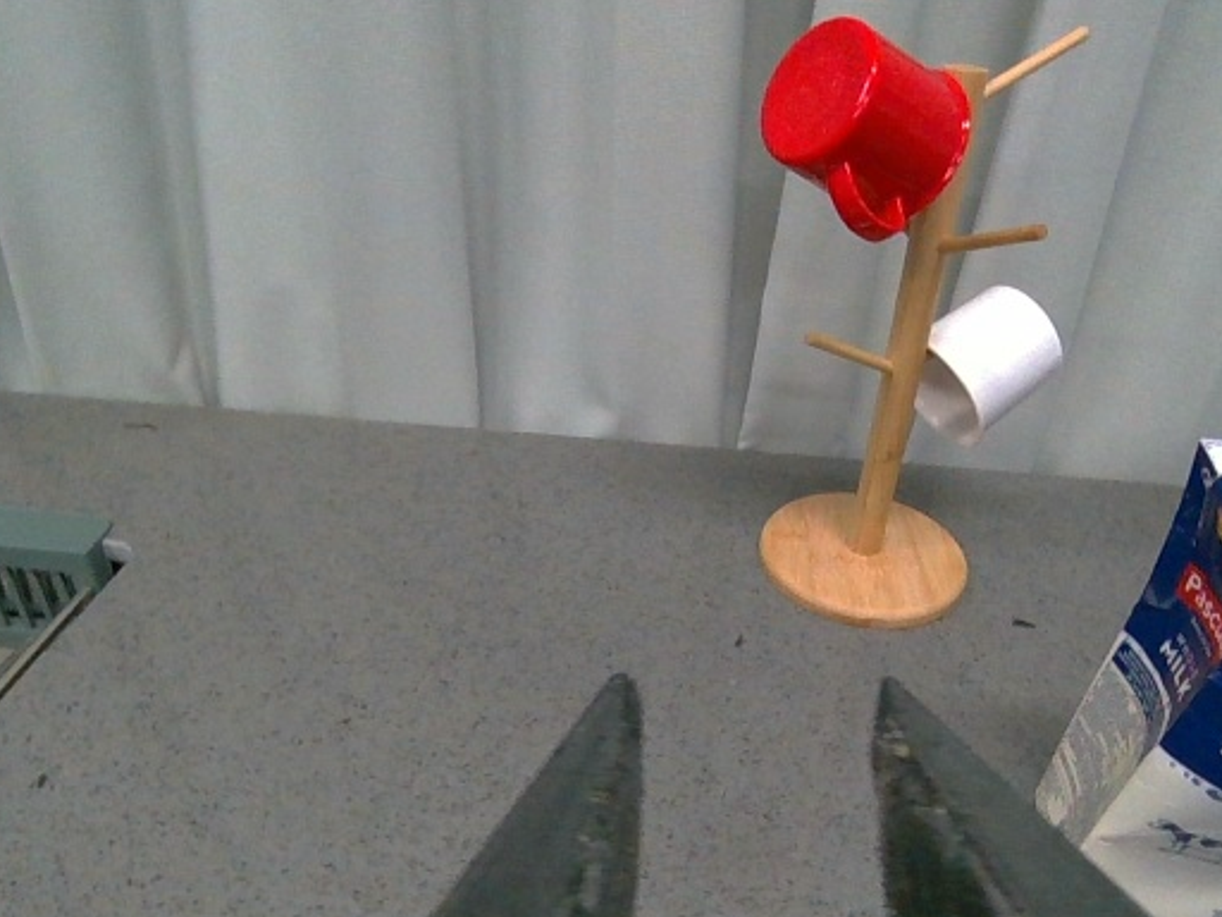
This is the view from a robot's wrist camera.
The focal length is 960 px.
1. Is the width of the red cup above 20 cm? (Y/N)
N
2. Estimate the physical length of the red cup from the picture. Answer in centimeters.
9.4
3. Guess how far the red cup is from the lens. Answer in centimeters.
39.7
